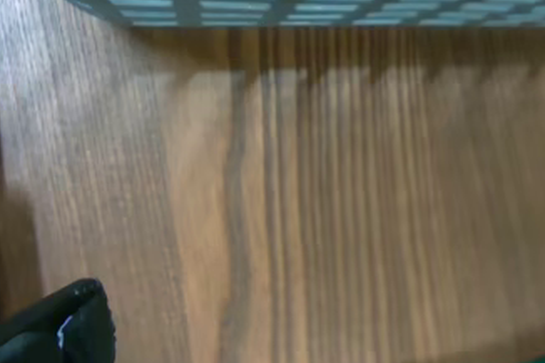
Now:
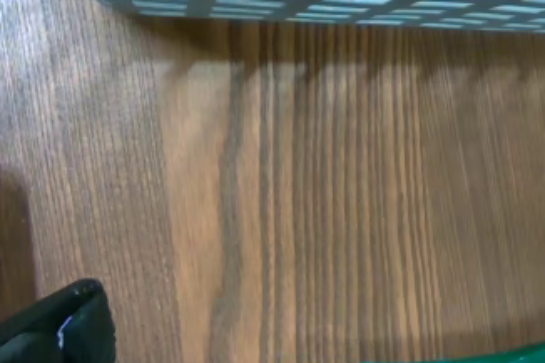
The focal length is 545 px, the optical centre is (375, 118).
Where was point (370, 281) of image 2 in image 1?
[382, 289]
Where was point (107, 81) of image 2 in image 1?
[109, 95]
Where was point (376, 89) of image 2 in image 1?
[381, 92]
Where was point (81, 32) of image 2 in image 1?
[81, 48]
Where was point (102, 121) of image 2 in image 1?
[105, 135]
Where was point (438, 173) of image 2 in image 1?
[449, 175]
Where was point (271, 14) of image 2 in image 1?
[262, 18]
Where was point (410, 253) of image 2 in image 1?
[423, 259]
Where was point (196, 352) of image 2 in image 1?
out of view
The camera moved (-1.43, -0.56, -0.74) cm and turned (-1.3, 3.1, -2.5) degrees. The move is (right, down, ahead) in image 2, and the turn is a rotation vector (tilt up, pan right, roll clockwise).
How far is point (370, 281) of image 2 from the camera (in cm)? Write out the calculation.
In image 1: (382, 289)
Lens distortion: small
With the camera's turn undone = (382, 289) rotated by (1.3, -3.1, 2.5) degrees = (345, 275)
Shift in x = 345 - 370 = -25 px
Pixels from centre = 345 - 375 = -30 px
Depth = (focal length * move right - pixels from centre * move ahead) / shift = (545 * (-1.43) - (-30) * (-0.74)) / (-25) = (-779.35 - 22.2) / (-25) = -801.55 / (-25) = 32.1 cm
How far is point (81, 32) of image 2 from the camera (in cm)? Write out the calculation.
In image 1: (81, 48)
Lens distortion: small
With the camera's turn undone = (81, 48) rotated by (1.3, -3.1, 2.5) degrees = (44, 19)
Shift in x = 44 - 81 = -37 px
Pixels from centre = 44 - 375 = -331 px
Depth = (focal length * move right - pixels from centre * move ahead) / shift = (545 * (-1.43) - (-331) * (-0.74)) / (-37) = (-779.35 - 244.94) / (-37) = -1024.29 / (-37) = 27.7 cm
